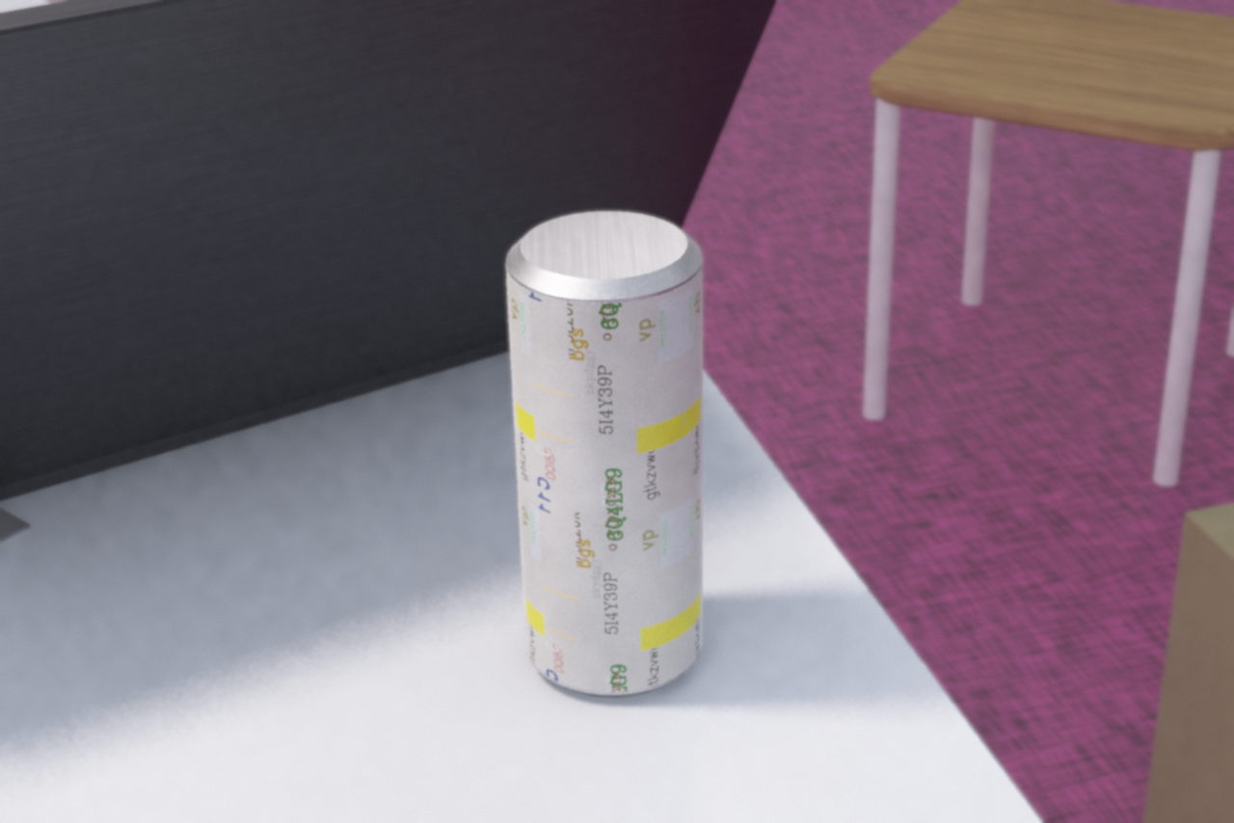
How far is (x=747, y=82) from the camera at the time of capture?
12.278ft

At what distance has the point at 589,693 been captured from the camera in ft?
1.90

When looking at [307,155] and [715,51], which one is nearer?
[307,155]

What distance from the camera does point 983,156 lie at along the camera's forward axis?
2774mm

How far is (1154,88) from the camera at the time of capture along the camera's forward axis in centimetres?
232.7

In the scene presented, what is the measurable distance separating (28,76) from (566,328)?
157 mm

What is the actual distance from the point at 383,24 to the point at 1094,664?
1678 mm

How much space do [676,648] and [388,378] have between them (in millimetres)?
215

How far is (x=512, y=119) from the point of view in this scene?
65.3cm

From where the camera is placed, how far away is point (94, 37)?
1.736 ft

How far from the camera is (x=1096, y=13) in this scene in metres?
2.58

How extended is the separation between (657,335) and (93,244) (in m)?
0.18

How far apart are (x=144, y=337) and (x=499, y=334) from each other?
0.517 ft

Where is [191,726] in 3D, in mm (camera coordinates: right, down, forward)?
(-122, 90, 575)

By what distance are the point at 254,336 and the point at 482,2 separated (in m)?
0.15

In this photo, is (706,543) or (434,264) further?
(434,264)

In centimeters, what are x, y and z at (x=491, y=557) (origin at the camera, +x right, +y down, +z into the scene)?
(-4.1, 4.7, 65.0)

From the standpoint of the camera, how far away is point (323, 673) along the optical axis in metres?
0.60

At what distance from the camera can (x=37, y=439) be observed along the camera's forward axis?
26.30 inches

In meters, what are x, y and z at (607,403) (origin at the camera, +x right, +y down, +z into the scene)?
(-0.002, -0.002, 0.531)

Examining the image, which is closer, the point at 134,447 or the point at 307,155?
the point at 307,155
